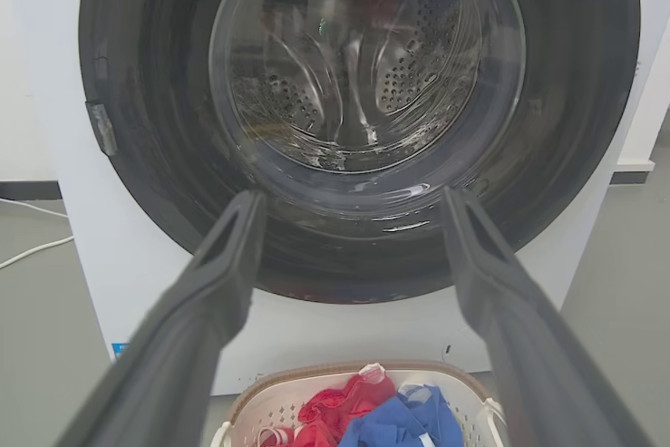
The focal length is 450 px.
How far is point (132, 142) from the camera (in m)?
0.389
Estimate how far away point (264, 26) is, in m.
0.418
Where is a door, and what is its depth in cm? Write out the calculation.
Pixel: (160, 85)
Edges: (82, 81), (630, 81)
Size in pixels = 630 - 82 = 548 px
Actual size: about 47.8 cm
Depth = focal length * actual size / size in pixels = 450 * 47.8 / 548 = 39.3 cm
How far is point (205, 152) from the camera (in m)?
0.432
